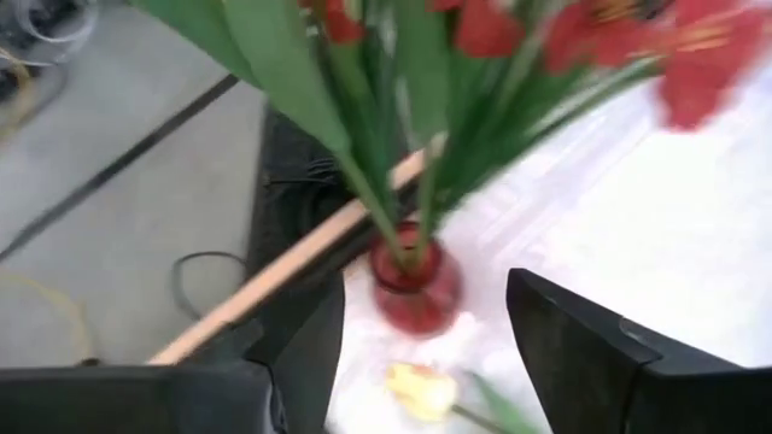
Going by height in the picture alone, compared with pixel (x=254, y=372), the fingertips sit higher.
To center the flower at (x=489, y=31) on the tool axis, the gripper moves 17 millimeters right and 68 millimeters up.
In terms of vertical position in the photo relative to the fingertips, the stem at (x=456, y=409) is further down.
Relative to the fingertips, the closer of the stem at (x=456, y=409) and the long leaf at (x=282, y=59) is the long leaf.
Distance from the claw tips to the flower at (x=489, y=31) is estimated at 73 millimeters.
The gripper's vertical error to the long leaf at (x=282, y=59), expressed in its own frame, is 61 millimeters up.
